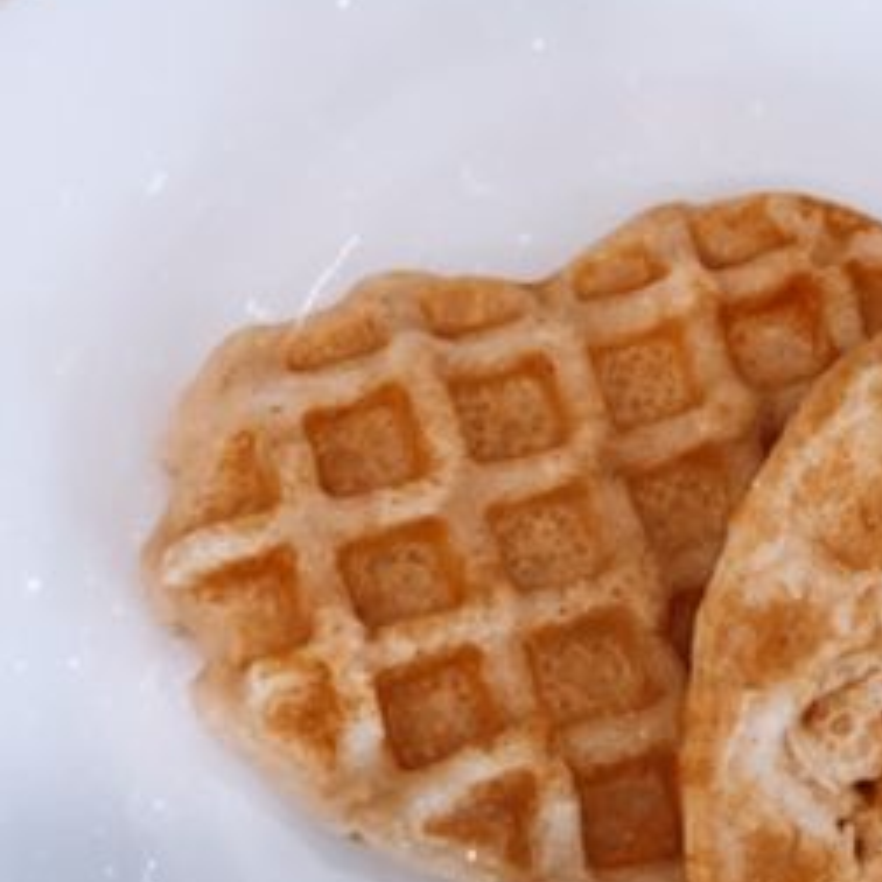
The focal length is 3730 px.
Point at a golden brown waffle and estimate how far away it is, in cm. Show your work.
Pixel: (505, 533)
Edges: (288, 785), (799, 197)
Size in the image = √((799 − 288)² + (785 − 197)²) = 779 px
True size ≈ 8.8 cm
Distance = focal length × true size ÷ size in the image = 3730 × 8.8 ÷ 779 = 42.1 cm
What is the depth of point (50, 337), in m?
0.424
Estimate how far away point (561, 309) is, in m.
0.437
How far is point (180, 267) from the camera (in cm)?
43.4
